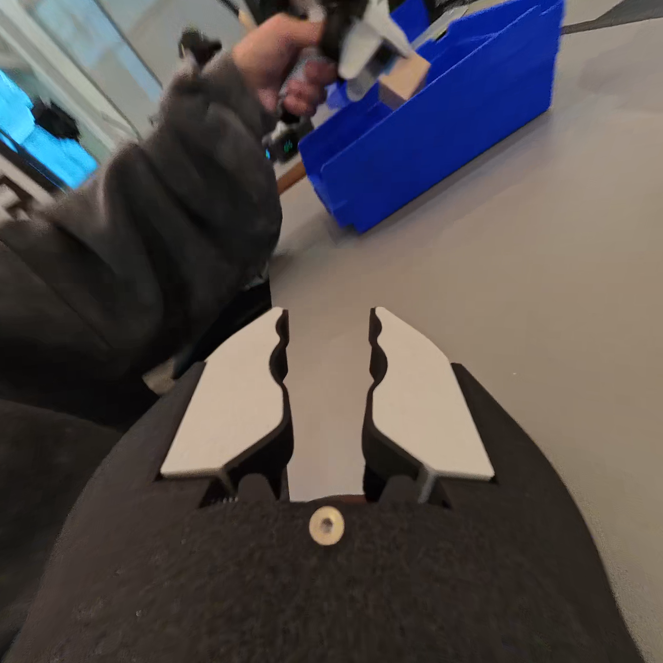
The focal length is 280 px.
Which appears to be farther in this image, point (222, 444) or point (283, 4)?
point (283, 4)

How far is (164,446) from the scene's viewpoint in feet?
0.216

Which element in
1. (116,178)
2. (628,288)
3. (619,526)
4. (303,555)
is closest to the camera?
(303,555)

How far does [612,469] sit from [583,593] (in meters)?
0.129

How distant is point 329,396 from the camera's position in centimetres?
24.8

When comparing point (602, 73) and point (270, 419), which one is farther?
point (602, 73)

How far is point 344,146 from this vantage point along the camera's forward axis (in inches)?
18.84

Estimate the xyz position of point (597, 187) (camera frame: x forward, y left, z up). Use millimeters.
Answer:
(234, -221, 120)

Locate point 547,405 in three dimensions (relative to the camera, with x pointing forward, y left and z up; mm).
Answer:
(162, -124, -42)

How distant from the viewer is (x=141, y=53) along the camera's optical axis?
3.605 metres

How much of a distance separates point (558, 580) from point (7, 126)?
5847 mm

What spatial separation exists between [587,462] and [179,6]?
552.9 centimetres

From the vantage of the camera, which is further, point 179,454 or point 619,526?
point 619,526

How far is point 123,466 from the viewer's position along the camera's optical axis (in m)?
0.062

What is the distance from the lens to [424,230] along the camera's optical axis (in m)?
0.321

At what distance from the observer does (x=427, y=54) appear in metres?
0.427

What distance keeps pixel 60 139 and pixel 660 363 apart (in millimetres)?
4305

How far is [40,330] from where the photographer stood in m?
0.292

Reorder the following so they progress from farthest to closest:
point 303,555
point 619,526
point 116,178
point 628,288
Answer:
point 116,178 → point 628,288 → point 619,526 → point 303,555

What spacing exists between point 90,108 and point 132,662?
18.704ft

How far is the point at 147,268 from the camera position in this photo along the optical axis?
1.106 ft

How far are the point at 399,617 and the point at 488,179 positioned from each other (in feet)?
1.264

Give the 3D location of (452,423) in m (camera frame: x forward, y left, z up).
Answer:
(0.072, -0.031, -0.024)
